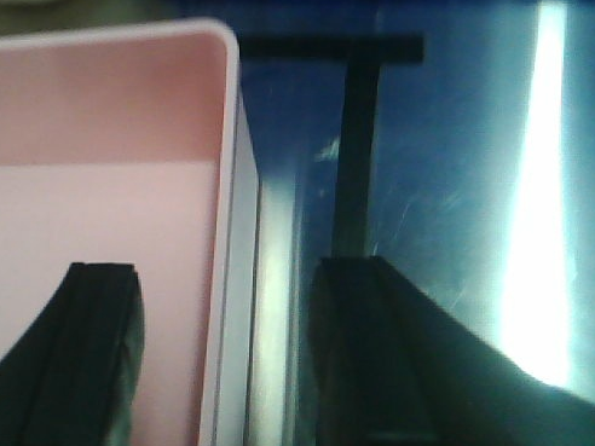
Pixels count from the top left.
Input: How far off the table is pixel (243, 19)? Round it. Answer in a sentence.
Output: It's 0.00 m up.
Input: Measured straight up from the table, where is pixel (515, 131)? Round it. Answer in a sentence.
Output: Its height is 0.00 m.
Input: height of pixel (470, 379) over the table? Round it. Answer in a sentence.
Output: It's 0.20 m up.
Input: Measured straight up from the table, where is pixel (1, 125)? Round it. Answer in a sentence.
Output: Its height is 0.05 m.
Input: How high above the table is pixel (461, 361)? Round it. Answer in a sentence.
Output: It's 0.20 m up.
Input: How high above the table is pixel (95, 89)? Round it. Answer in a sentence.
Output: It's 0.07 m up.
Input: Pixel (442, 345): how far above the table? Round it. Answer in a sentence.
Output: It's 0.19 m up.
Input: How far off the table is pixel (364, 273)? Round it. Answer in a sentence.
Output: Its height is 0.18 m.
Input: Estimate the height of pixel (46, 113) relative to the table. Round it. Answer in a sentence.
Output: Its height is 0.06 m.
